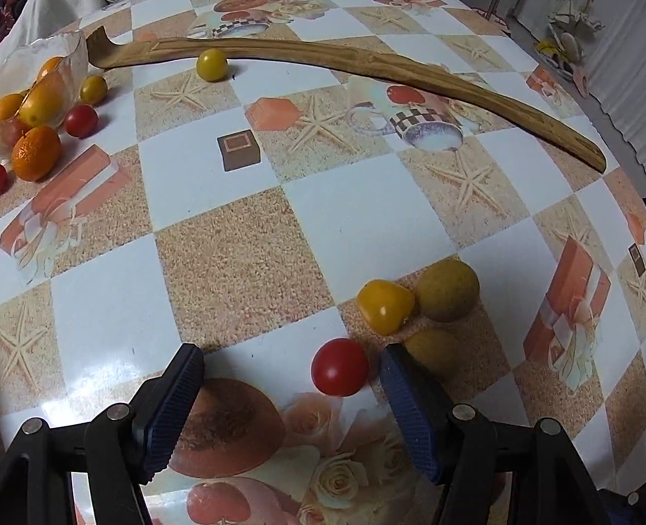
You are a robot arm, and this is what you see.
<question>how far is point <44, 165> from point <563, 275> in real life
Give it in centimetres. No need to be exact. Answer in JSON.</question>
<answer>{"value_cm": 32}</answer>
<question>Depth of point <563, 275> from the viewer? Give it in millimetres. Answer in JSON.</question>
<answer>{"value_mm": 149}</answer>
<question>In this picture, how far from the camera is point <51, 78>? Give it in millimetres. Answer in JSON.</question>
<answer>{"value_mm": 124}</answer>
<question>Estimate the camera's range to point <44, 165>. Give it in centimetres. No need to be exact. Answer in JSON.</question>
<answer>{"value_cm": 13}</answer>
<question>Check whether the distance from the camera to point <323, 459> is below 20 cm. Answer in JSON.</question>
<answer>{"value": true}</answer>
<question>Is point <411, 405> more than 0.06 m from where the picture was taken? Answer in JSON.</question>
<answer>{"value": true}</answer>
